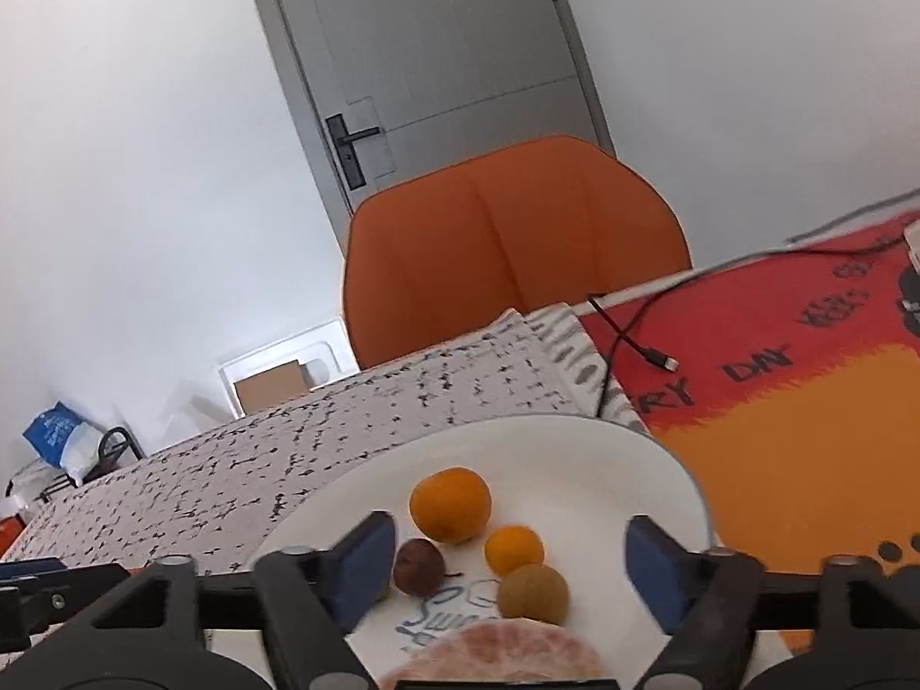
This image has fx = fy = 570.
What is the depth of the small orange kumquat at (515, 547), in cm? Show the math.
Real span ≈ 2.4 cm
Edge pixels: (485, 557), (540, 539)
Span in pixels = √((540 − 485)² + (557 − 539)²) = 58 px
Distance from the camera = focal length × real span ÷ span in pixels = 570 × 2.4 ÷ 58 = 23.6 cm
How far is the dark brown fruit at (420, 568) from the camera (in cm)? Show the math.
Real span ≈ 2.6 cm
Edge pixels: (420, 538), (420, 598)
Span in pixels = 598 − 538 = 60 px
Distance from the camera = focal length × real span ÷ span in pixels = 570 × 2.6 ÷ 60 = 24.7 cm
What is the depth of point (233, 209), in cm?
154.0
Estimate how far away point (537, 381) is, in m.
0.403
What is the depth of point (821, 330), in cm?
35.7
